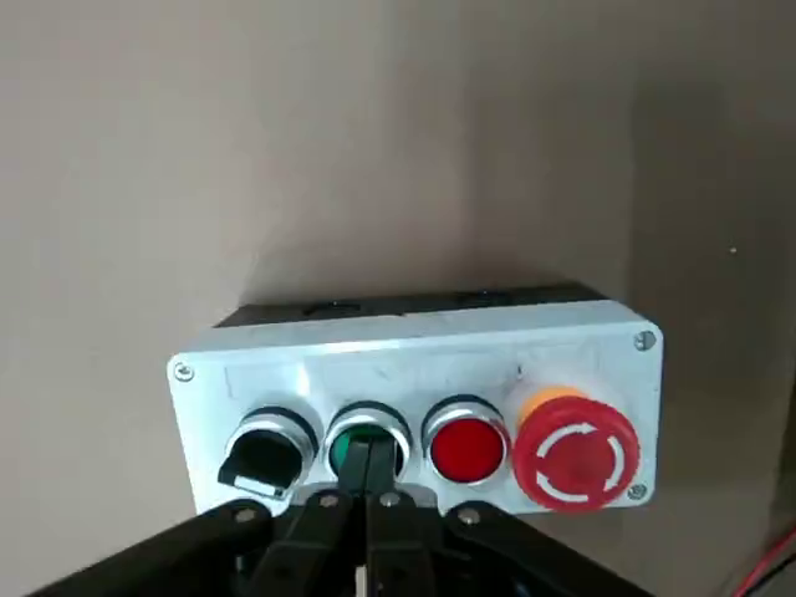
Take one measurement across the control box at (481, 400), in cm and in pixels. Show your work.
Physical size ~ 16.7 cm
Endpoints: (175, 408), (659, 396)
Size in pixels = sqrt((659 - 175)**2 + (408 - 396)**2) = 484 px
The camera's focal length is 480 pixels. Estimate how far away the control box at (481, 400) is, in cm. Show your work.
Depth = focal length * physical size / size in pixels = 480 * 16.7 / 484 = 16.6 cm
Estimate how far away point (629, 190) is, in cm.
21.1
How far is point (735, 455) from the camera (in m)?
0.241
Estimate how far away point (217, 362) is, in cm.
16.5
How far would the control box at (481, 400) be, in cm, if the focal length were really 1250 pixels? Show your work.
Depth = focal length * physical size / size in pixels = 1250 * 16.7 / 484 = 43.1 cm
